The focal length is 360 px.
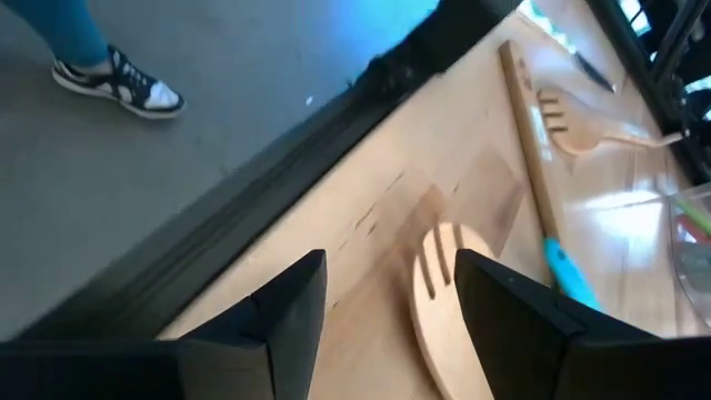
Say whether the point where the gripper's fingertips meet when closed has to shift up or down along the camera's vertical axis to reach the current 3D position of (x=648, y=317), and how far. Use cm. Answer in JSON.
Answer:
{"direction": "down", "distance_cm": 7.6}

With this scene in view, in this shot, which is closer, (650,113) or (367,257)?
(367,257)

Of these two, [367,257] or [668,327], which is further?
[668,327]

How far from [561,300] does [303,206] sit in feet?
0.276

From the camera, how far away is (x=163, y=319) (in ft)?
0.301

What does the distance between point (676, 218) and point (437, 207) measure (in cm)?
41.7

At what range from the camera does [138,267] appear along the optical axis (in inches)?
3.61

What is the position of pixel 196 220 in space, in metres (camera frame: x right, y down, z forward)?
(-0.048, 0.006, 0.104)

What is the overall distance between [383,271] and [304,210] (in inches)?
1.55

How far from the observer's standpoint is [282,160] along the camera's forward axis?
12.8cm

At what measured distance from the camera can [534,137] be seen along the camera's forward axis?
0.244m

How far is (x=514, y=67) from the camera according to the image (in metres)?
0.260

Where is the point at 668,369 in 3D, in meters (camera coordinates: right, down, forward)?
(0.036, 0.020, 0.042)

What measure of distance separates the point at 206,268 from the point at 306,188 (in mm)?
44

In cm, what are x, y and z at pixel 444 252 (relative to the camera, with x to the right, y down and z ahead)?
(3.6, 2.3, 15.8)

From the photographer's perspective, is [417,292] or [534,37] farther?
[534,37]

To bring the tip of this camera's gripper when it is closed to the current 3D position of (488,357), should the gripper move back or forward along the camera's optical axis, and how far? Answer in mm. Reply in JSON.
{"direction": "back", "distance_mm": 24}

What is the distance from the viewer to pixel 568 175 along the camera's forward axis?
27.7cm

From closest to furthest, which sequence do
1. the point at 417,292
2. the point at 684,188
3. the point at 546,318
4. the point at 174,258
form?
the point at 546,318
the point at 174,258
the point at 417,292
the point at 684,188

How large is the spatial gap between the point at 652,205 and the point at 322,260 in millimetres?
439

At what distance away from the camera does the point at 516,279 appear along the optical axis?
82 mm

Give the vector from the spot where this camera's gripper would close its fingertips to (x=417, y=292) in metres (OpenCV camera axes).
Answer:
(0.011, 0.018, 0.031)

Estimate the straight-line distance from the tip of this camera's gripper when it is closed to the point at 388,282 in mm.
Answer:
33

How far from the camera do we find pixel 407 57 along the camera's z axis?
18.4 centimetres

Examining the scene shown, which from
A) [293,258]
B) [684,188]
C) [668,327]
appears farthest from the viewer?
[684,188]

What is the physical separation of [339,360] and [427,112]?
0.423 ft

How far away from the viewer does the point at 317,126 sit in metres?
0.142
